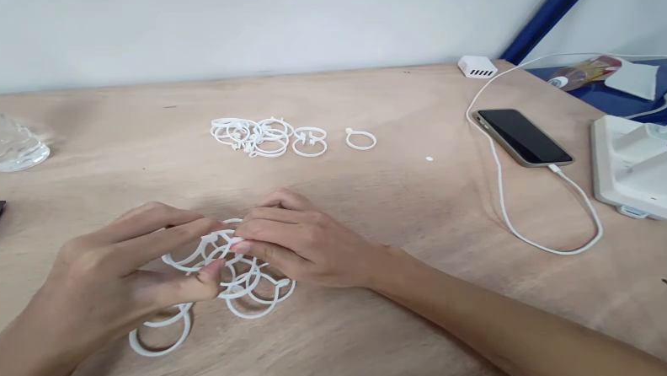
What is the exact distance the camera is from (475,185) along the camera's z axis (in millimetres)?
349

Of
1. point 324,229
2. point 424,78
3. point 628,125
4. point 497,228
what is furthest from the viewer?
point 424,78

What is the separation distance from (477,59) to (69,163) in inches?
29.12

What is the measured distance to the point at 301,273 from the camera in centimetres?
20.9

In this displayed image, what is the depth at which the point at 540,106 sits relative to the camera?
0.484 metres

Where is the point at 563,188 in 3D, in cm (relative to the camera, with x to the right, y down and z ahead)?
(29.0, -0.2, 36.5)

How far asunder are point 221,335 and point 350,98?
0.435m

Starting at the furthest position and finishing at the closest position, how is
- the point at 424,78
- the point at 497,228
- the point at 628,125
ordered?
the point at 424,78 → the point at 628,125 → the point at 497,228

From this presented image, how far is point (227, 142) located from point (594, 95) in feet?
2.848

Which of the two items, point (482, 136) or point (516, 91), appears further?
point (516, 91)

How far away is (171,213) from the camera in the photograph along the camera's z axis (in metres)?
0.180

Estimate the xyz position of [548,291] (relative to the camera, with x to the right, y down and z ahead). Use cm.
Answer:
(19.8, 12.5, 27.7)

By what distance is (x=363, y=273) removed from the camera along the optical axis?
0.217m

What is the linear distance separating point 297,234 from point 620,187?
387 mm

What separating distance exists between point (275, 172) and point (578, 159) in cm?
42.3

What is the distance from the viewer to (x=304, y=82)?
1.478 feet

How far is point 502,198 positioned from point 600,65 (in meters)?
0.587

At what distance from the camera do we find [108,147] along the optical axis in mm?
316

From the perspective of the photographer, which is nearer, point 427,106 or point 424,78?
point 427,106

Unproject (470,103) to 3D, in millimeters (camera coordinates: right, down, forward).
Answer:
(237, -197, 468)

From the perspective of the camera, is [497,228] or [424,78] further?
[424,78]

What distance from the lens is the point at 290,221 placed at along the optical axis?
0.206 meters

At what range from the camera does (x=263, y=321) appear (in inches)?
8.82
